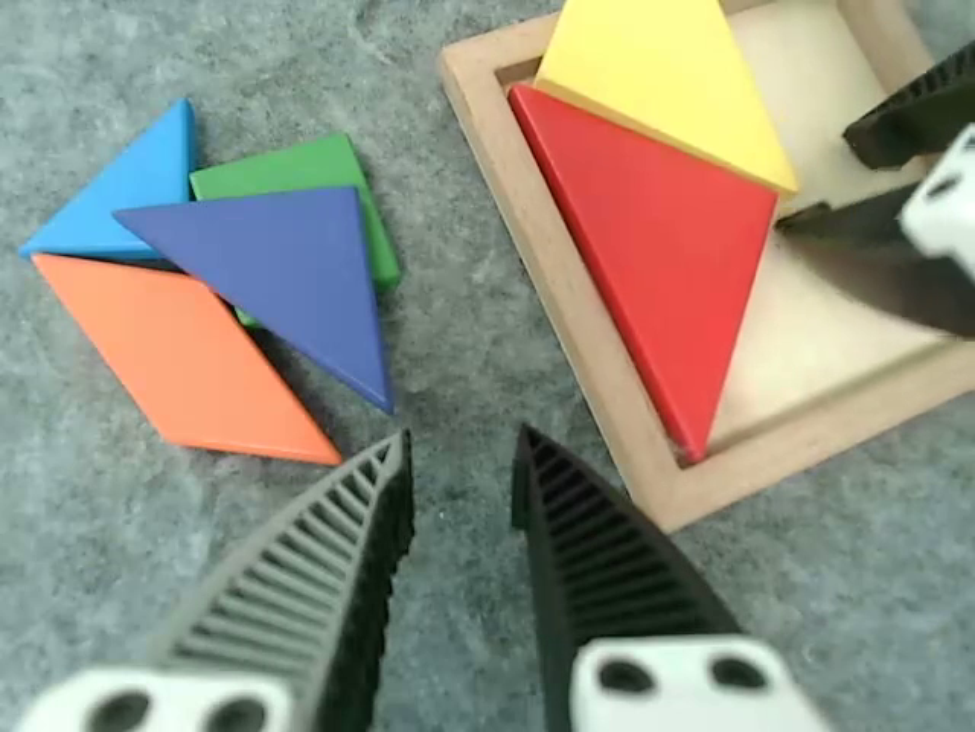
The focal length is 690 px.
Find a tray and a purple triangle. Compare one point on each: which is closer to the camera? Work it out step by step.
Tray: at (831, 372), depth ~ 15.6 cm
Purple triangle: at (282, 255), depth ~ 13.5 cm
Comparison: 13.5 < 15.6
Closer to the camera: purple triangle
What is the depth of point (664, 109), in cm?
16.3
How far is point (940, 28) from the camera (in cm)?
18.3
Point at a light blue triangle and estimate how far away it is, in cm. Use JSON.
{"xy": [150, 174], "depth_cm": 13.9}
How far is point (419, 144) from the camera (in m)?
0.154
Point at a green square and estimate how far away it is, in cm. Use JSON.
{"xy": [320, 163], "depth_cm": 14.4}
